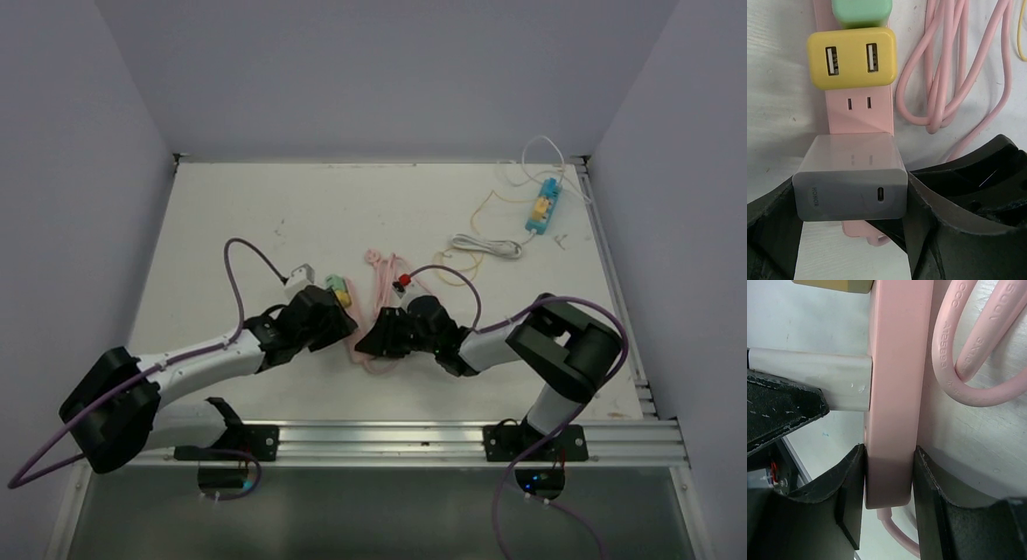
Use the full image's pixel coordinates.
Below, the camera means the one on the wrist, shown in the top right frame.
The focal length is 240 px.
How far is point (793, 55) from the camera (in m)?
0.159
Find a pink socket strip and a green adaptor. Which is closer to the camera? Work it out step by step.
Pink socket strip: at (858, 111), depth ≈ 15.8 cm
Green adaptor: at (862, 3), depth ≈ 11.8 cm
Depths: 11.8 < 15.8
Closer to the camera: green adaptor
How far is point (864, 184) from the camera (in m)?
0.112
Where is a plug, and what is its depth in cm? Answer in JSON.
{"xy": [849, 185], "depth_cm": 11.2}
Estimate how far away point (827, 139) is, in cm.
15.4
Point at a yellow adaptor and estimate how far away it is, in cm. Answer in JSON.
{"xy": [851, 57], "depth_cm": 12.4}
